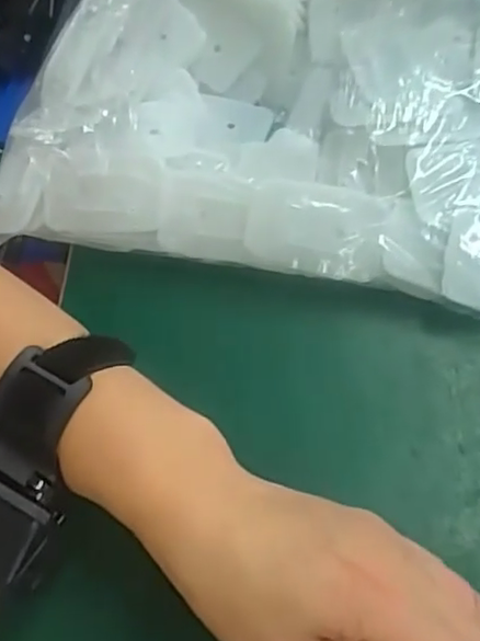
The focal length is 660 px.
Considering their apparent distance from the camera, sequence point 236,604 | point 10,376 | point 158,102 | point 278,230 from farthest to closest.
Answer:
point 158,102 → point 278,230 → point 10,376 → point 236,604

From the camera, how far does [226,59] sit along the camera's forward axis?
15.62 inches

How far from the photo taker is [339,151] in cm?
35.1

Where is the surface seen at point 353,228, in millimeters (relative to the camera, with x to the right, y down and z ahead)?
(56, -47, 329)

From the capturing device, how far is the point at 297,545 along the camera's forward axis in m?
0.235

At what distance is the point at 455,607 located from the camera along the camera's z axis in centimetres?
23.9

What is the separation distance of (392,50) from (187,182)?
5.30 inches

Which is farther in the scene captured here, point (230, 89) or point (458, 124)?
point (230, 89)

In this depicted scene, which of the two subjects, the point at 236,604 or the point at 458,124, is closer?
the point at 236,604

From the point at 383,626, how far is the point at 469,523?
0.098m

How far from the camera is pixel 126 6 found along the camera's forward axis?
355mm

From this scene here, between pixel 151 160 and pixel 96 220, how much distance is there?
4.4 cm

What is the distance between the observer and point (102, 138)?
13.60 inches

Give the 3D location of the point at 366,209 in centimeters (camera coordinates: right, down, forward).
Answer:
(6.2, -5.5, 32.6)

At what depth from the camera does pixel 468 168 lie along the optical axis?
1.080 ft

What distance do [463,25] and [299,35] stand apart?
0.093 m

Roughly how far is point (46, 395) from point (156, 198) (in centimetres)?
12.6

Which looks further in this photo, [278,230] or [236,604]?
[278,230]

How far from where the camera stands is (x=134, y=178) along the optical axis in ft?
1.113

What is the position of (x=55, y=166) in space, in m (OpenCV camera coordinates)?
(-0.100, -0.084, 0.347)

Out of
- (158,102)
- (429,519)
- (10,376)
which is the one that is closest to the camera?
(10,376)

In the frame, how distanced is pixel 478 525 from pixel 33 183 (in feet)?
0.886

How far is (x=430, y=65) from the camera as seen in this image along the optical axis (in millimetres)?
353
